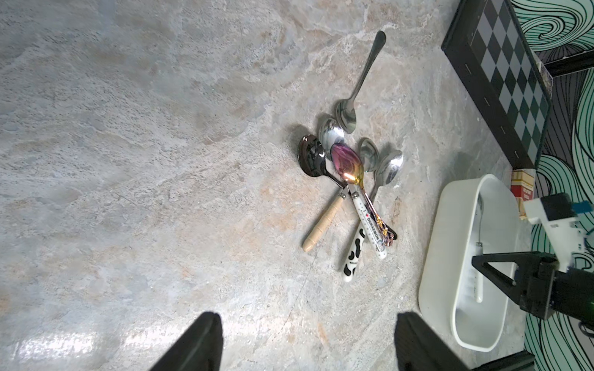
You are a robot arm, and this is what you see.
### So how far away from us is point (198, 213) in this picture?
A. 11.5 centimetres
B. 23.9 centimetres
B

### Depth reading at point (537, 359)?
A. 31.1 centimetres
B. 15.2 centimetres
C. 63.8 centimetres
C

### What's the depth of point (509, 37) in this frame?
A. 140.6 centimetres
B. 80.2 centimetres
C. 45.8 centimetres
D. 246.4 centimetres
C

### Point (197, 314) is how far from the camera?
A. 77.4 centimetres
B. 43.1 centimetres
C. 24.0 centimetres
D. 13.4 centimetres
C

